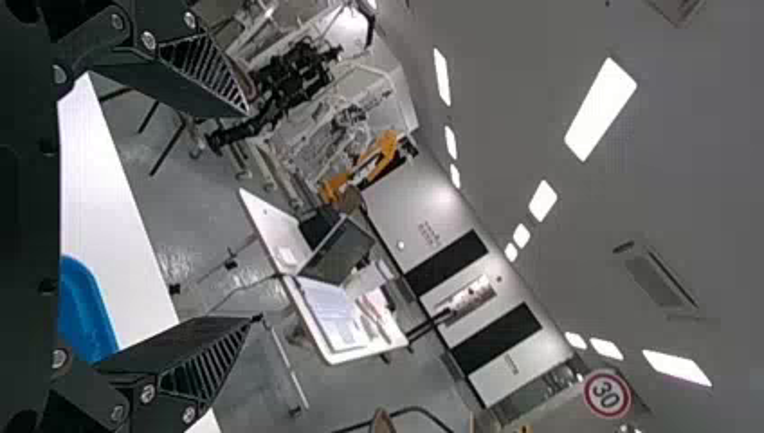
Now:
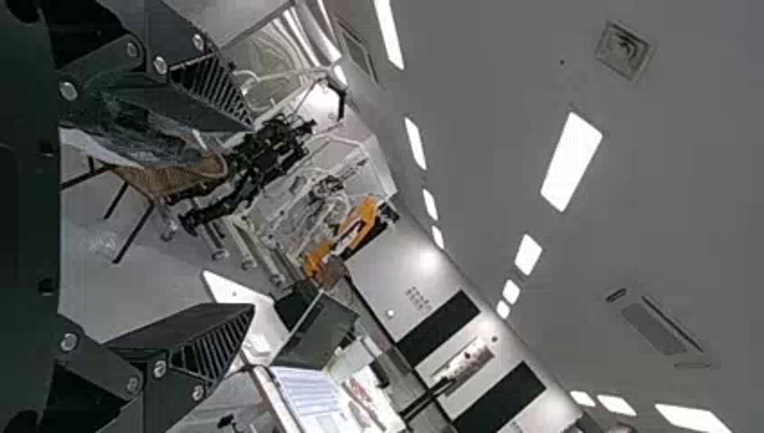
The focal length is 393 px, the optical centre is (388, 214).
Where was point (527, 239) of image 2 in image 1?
[543, 185]
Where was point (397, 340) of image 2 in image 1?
[405, 271]
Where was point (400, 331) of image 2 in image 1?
[409, 263]
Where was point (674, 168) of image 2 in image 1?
[705, 126]
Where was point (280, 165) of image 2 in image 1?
[305, 90]
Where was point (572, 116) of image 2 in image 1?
[608, 62]
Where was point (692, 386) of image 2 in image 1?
[681, 338]
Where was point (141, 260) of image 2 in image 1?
[173, 175]
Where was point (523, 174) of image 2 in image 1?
[549, 118]
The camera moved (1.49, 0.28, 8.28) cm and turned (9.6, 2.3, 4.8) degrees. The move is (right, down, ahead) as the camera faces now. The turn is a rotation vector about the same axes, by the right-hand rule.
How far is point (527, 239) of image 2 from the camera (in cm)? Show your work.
Same point in image 1: (543, 185)
Lens distortion: small
With the camera's turn undone = (543, 185) rotated by (-9.6, -2.3, -4.8) degrees = (525, 239)
Shift in x = 525 − 527 = -2 px, too small to triangulate
Estimated depth ≈ 480.0 cm
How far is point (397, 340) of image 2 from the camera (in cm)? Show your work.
Same point in image 1: (405, 271)
Lens distortion: small
With the camera's turn undone = (405, 271) rotated by (-9.6, -2.3, -4.8) degrees = (397, 339)
Shift in y = 339 − 340 = -1 px, too small to triangulate
Estimated depth ≈ 849.0 cm
